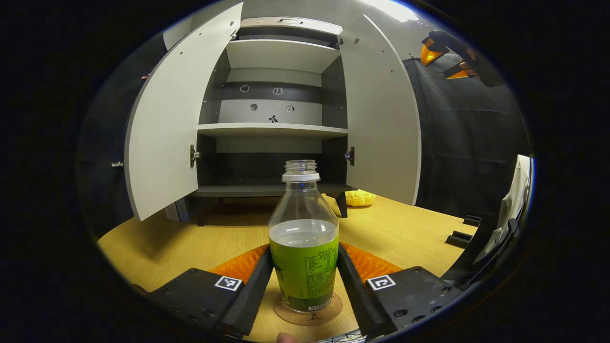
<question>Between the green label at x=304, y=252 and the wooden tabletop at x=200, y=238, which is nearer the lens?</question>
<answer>the green label</answer>
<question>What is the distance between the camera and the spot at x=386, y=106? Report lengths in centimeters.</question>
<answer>It's roughly 29.9 cm from the lens.</answer>
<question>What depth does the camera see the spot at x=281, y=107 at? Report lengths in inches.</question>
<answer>The spot at x=281, y=107 sits about 25.9 in away.</answer>
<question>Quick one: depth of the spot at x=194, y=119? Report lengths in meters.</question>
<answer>0.303 m, roughly.</answer>
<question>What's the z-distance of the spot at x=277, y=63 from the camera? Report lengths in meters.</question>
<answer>It's roughly 0.566 m from the lens.</answer>
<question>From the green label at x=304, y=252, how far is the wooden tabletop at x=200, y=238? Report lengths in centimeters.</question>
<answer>~37.9 cm</answer>
